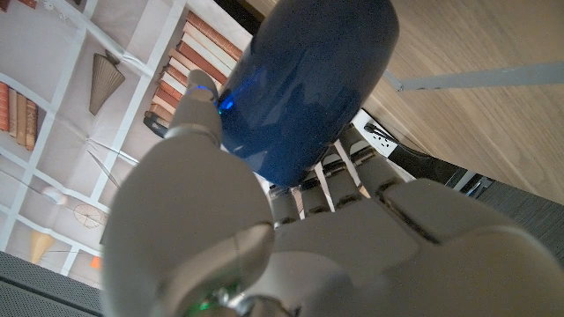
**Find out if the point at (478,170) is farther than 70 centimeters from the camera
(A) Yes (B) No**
B

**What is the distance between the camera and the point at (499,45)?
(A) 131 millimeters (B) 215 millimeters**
A

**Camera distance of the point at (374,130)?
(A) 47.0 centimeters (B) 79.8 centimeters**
A

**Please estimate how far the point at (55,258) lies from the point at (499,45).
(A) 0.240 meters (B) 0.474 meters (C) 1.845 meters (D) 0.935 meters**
D

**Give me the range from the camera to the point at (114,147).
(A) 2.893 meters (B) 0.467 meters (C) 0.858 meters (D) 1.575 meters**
B

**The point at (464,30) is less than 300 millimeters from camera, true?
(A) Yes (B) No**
A

